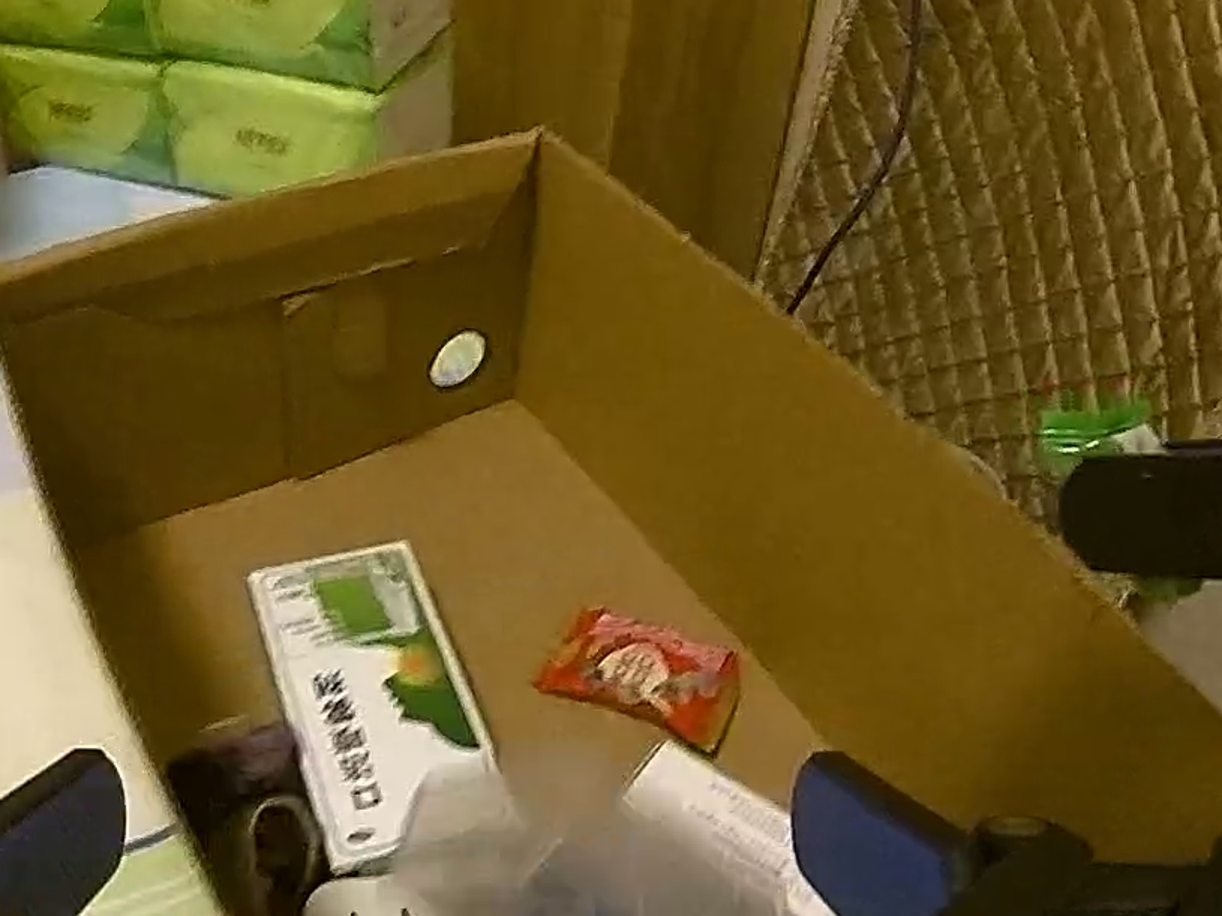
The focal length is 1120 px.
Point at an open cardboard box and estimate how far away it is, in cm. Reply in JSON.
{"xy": [940, 469], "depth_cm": 28.6}
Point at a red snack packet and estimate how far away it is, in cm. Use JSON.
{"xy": [639, 672], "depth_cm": 37.3}
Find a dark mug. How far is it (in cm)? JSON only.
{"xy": [252, 813], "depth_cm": 28.1}
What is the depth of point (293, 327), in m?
0.397
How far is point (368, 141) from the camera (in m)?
0.544
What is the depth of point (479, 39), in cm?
72.2
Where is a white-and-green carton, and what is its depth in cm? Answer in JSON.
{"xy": [372, 693], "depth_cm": 34.0}
